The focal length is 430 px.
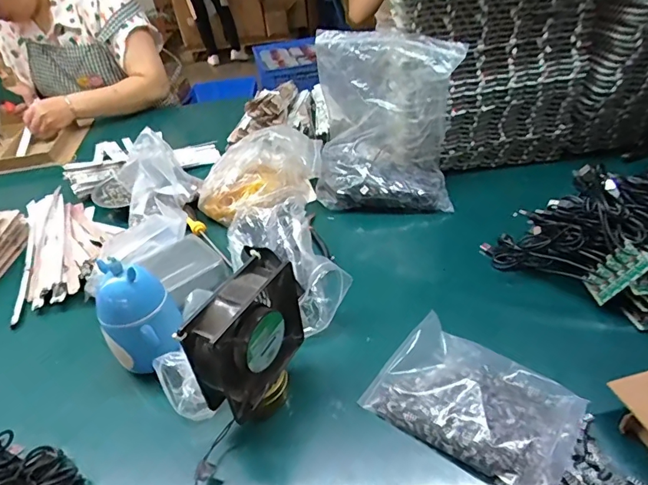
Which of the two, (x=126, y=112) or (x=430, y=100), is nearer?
(x=430, y=100)

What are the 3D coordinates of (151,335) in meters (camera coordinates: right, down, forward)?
(-0.191, 0.103, 0.480)

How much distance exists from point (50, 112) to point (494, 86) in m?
1.037

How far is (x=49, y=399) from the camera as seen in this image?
519 mm

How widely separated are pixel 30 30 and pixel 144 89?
1.050 ft

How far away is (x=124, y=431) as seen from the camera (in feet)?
1.733

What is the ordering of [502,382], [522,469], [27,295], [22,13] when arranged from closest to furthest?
[522,469], [502,382], [27,295], [22,13]

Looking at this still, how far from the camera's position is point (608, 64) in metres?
0.737

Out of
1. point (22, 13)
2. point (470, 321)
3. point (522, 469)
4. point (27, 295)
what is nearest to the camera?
point (522, 469)

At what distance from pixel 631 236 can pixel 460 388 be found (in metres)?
0.288

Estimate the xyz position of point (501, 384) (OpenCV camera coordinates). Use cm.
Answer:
(18.4, 14.7, 44.9)

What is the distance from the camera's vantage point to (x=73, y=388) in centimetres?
53.0

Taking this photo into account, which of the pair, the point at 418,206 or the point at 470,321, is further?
the point at 418,206

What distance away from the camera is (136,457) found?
524mm

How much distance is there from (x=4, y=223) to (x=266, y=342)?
603mm

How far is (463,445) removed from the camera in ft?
1.301

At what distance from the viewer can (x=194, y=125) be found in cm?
126.5

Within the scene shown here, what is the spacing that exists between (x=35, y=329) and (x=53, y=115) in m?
0.719

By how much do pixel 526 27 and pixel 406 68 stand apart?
0.717 feet

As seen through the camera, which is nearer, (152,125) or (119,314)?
(119,314)

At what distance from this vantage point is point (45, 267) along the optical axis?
2.230 feet

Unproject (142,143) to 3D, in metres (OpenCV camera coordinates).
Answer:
(-0.319, -0.175, 0.765)

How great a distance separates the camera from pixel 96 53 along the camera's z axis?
3.883ft
